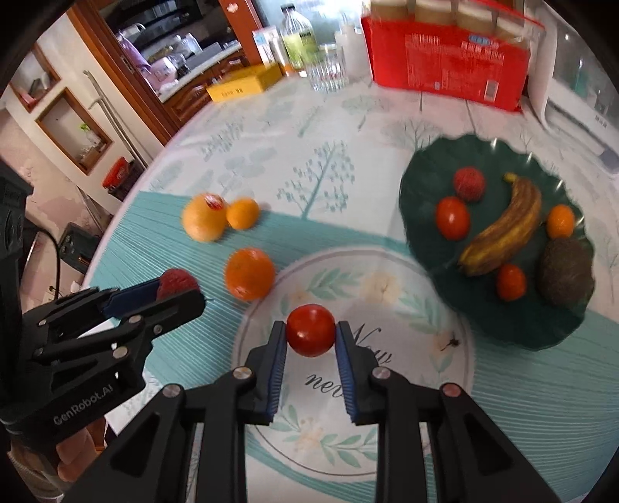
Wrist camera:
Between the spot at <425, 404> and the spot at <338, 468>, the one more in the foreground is the spot at <425, 404>.
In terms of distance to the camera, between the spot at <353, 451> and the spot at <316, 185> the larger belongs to the spot at <316, 185>.
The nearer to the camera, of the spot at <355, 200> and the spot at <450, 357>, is the spot at <450, 357>.
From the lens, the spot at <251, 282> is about 19.0 cm away.
